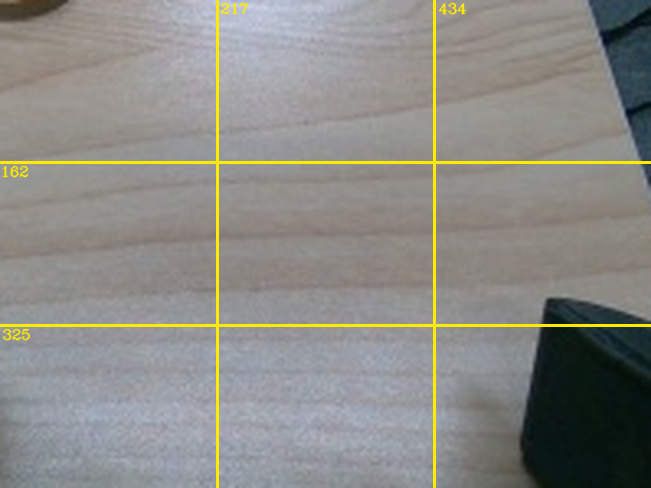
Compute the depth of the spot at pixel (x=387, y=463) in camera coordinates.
0.103m

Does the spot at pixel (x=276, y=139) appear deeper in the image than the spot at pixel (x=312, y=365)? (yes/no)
Yes

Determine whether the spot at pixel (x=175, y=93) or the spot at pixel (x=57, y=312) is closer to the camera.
The spot at pixel (x=57, y=312)

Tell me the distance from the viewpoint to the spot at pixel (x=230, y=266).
0.115m

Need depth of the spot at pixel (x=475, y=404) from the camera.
0.110m

